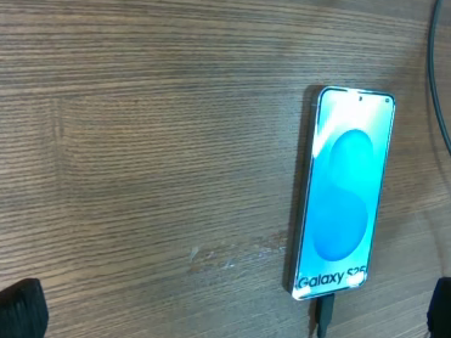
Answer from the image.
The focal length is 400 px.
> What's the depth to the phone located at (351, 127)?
0.263 m.
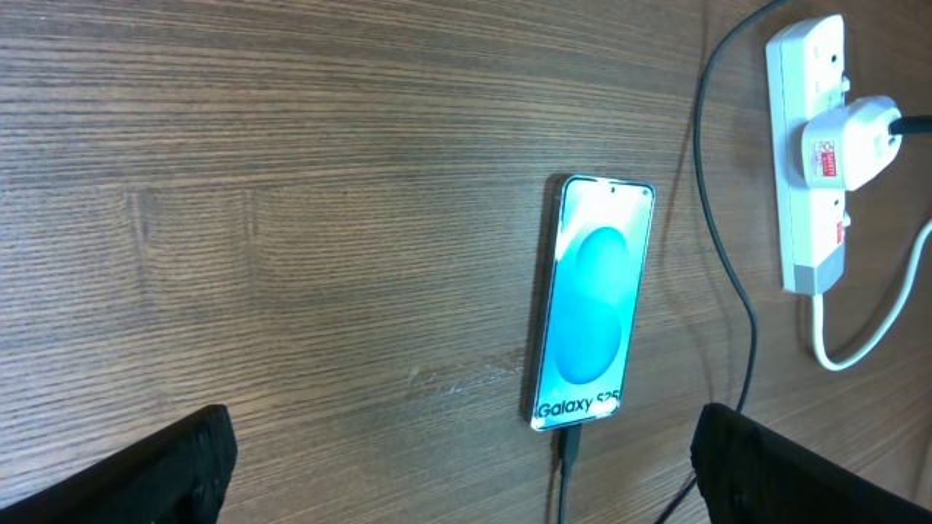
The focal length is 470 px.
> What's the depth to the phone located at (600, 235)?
0.263 m.
